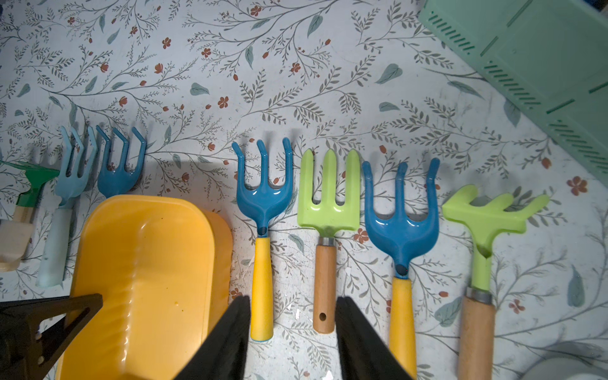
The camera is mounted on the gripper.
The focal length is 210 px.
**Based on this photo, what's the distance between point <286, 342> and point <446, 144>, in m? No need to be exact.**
0.28

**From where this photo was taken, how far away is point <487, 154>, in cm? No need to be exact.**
23

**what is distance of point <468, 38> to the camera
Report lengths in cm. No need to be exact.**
23

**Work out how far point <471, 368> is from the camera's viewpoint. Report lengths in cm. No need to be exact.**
19

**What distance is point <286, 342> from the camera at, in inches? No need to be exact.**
10

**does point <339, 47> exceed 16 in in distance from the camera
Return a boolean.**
false

